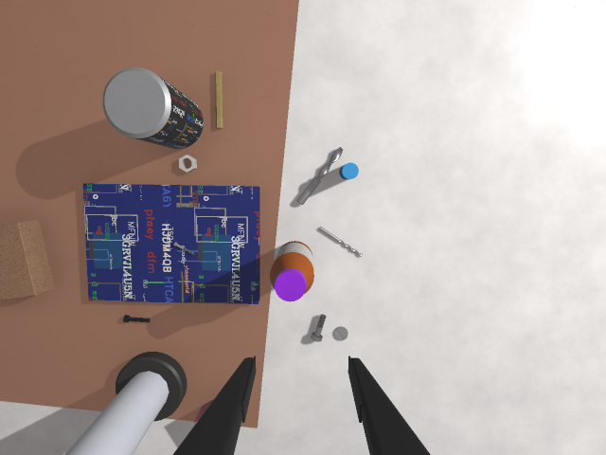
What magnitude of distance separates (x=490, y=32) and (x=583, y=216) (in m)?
0.260

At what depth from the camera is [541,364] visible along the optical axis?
1.692ft

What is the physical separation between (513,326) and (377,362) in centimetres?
18.7

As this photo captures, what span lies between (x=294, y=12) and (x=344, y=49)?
0.243ft

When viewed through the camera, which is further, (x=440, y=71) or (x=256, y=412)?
(x=256, y=412)

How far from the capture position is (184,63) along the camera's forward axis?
0.476 meters

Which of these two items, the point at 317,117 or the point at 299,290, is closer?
the point at 299,290

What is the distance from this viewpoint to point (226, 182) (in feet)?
1.614

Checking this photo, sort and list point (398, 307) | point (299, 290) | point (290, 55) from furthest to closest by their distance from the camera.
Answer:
point (398, 307) → point (290, 55) → point (299, 290)

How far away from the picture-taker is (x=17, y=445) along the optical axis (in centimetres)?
53.9

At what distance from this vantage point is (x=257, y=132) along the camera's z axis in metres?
0.484

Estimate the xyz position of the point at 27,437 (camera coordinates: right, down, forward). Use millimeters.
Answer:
(-385, 294, 538)

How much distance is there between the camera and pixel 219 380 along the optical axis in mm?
522

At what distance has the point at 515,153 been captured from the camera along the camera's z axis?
0.485 m

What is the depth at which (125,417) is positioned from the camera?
0.404 meters

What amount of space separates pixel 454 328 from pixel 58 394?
1.796 feet

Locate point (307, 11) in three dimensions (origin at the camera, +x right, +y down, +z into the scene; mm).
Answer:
(5, -263, 469)
